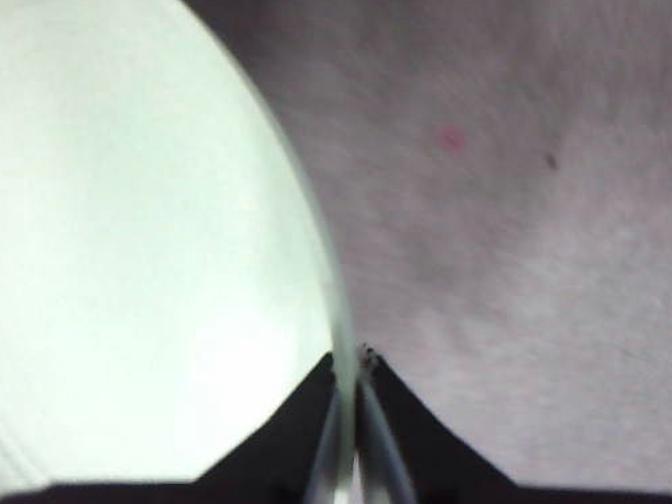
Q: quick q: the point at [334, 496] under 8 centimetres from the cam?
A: no
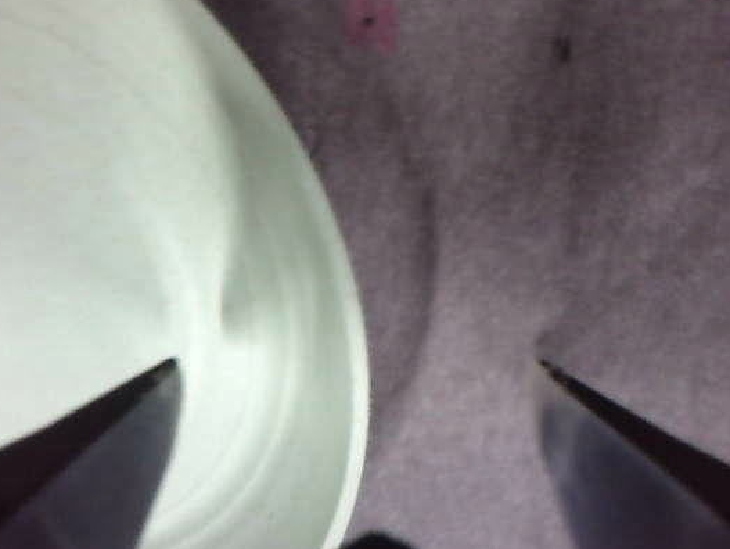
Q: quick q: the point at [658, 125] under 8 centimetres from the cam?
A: no
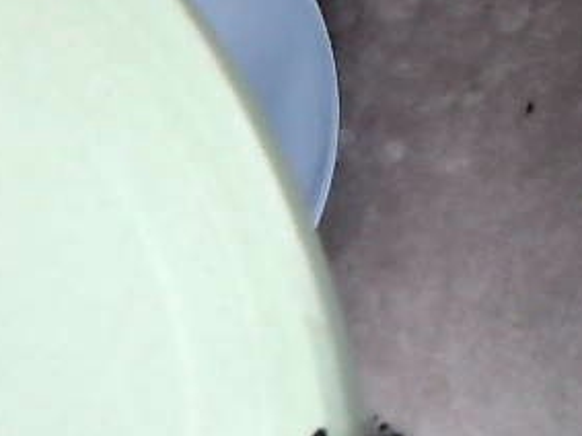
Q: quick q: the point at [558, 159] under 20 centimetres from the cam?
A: no
